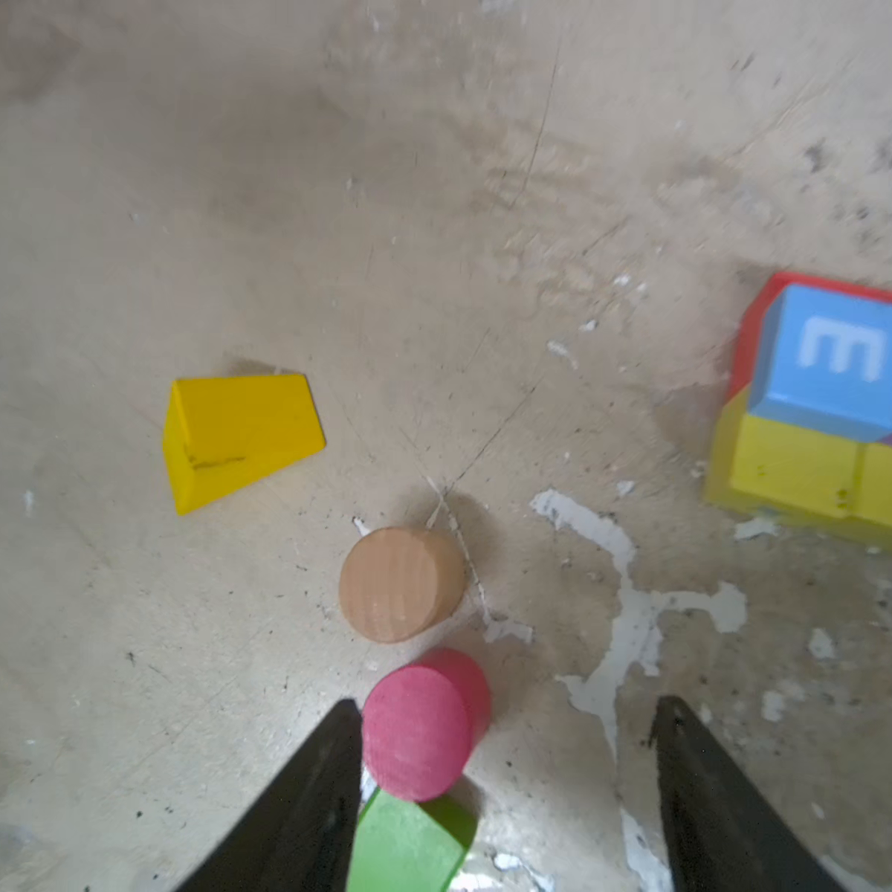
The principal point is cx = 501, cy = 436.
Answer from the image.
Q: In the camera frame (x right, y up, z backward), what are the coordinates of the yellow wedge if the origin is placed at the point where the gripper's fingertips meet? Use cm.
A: (-8.4, 5.1, -6.6)
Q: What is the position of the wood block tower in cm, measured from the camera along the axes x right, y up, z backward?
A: (8.6, 0.7, -11.7)
